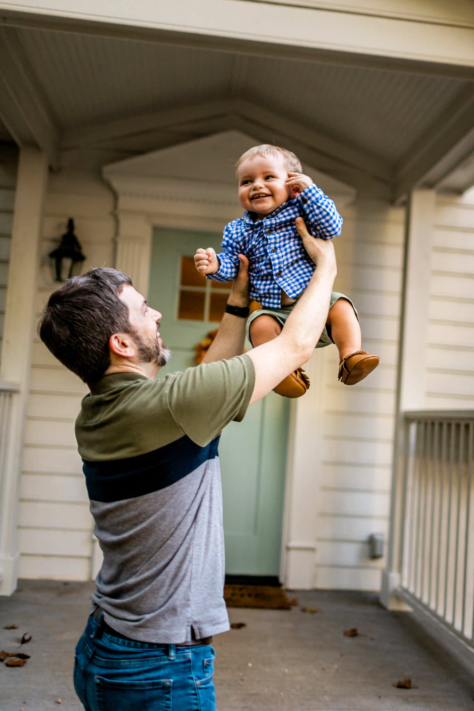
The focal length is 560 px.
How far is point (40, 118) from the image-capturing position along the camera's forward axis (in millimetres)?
3473

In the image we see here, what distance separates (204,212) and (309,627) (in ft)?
8.97

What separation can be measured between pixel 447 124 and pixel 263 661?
10.1 feet

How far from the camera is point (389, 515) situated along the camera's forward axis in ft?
12.5

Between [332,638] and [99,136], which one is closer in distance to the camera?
[332,638]

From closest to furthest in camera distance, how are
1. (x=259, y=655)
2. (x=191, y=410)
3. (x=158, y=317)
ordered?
(x=191, y=410) < (x=158, y=317) < (x=259, y=655)

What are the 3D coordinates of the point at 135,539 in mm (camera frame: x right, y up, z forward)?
(-194, -352, 1071)

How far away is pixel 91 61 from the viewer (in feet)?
10.5

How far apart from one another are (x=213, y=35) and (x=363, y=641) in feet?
10.2

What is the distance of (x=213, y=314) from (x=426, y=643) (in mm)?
2430

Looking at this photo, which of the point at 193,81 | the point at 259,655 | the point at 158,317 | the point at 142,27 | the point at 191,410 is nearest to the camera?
the point at 191,410

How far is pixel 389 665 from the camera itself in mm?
2824

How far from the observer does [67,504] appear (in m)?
3.74

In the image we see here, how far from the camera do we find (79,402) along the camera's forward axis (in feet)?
12.5

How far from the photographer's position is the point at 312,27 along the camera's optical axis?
7.70ft

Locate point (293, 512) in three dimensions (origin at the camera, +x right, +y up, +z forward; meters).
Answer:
(0.39, -1.10, 3.91)

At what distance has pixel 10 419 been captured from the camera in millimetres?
3504

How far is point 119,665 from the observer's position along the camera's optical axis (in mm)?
1044

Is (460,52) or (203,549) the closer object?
(203,549)

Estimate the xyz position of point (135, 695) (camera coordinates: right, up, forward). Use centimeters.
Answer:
(-18, -62, 102)

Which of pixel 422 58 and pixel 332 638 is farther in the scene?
pixel 332 638

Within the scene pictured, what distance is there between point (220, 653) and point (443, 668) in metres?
1.14

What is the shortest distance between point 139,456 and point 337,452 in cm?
312
